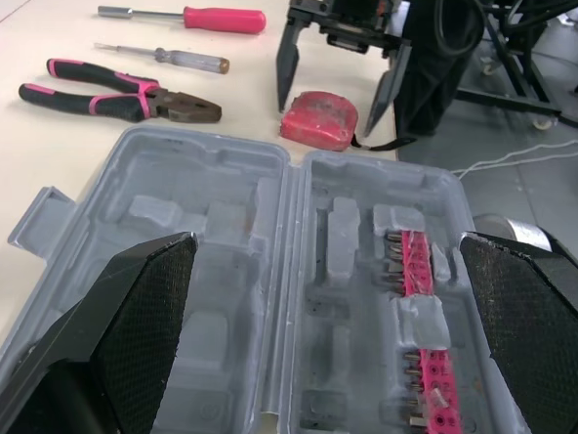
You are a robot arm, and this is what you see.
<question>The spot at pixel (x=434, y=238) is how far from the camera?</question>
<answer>10.2 in</answer>
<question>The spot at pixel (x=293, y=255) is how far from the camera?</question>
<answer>8.8 in</answer>
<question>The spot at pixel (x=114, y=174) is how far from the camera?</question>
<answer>10.0 in</answer>
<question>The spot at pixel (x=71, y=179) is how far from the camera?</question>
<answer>10.3 in</answer>
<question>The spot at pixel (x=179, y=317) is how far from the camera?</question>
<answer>3.5 in</answer>
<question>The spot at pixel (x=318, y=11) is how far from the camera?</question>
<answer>11.6 in</answer>
